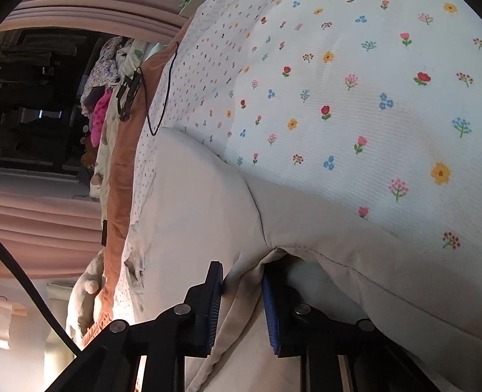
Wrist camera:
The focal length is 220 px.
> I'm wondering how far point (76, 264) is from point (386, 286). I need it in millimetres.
1809 millimetres.
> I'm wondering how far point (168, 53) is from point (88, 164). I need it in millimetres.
1317 millimetres.
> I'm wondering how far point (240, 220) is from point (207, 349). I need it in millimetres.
92 millimetres.
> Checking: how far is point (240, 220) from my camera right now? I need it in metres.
0.147 metres.
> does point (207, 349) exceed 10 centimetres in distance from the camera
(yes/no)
No.
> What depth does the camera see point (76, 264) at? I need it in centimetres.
124.5 centimetres.
